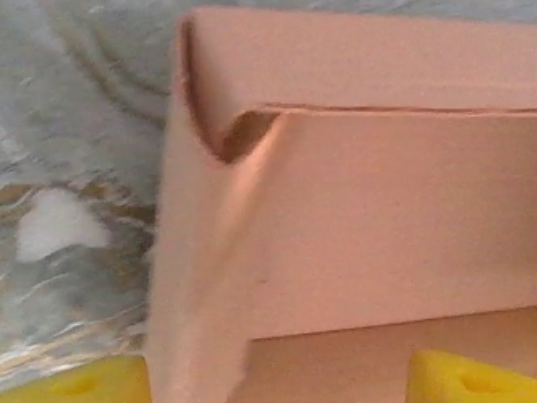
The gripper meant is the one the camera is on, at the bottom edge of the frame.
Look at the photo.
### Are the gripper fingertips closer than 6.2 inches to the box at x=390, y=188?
yes

